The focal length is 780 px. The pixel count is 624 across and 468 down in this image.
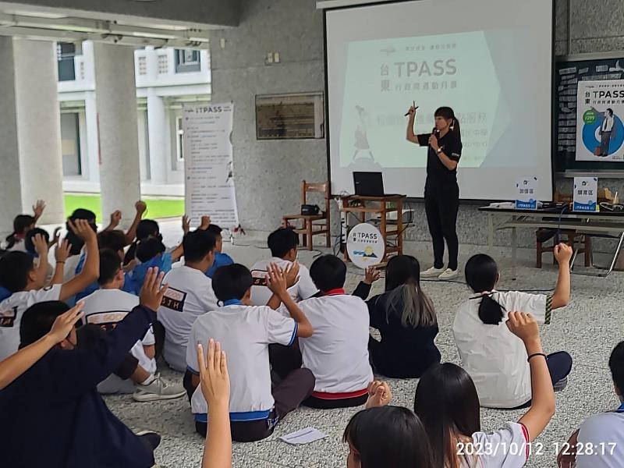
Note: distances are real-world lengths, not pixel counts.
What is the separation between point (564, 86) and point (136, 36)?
5418 mm

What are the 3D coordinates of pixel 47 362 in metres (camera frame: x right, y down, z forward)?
(-0.78, 0.38, 2.31)

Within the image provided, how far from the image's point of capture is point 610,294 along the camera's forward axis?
575 cm

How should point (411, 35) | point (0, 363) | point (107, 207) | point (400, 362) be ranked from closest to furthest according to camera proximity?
1. point (0, 363)
2. point (400, 362)
3. point (411, 35)
4. point (107, 207)

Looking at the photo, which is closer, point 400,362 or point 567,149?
point 400,362

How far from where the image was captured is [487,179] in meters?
7.48

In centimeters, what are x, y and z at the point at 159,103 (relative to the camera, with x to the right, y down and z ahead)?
(-408, -350, 2097)

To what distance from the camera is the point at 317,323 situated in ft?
11.4

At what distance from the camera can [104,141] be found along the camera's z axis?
36.3 ft

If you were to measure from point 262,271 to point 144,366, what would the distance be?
0.89 metres

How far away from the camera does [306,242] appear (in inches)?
337

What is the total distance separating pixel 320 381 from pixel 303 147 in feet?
18.7

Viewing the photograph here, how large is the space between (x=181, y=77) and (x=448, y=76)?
13.3 metres

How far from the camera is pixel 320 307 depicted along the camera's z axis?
11.5 feet

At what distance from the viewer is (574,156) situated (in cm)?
701

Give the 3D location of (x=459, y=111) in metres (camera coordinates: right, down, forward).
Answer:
(1.42, -1.18, 7.59)

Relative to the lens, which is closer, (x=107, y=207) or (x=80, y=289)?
(x=80, y=289)

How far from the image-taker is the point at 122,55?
10977 millimetres

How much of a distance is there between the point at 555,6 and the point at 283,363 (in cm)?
469

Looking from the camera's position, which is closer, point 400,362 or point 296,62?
point 400,362

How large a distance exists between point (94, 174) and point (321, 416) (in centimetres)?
2027

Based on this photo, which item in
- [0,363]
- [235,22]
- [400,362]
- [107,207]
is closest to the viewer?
[0,363]

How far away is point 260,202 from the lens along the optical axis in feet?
31.2
